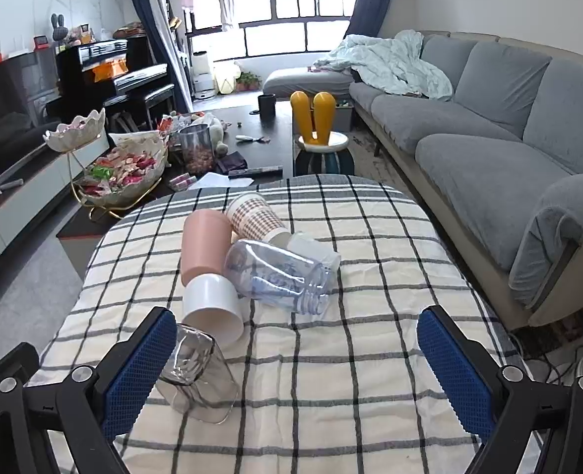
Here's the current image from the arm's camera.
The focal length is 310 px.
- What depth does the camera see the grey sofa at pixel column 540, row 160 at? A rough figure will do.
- 87 centimeters
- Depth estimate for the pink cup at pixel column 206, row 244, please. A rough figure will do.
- 39 centimeters
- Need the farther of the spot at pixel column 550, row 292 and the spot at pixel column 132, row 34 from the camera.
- the spot at pixel column 132, row 34
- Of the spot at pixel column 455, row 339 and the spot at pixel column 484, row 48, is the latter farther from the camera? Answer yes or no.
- yes
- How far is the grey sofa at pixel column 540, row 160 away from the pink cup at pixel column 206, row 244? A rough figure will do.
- 122 centimeters
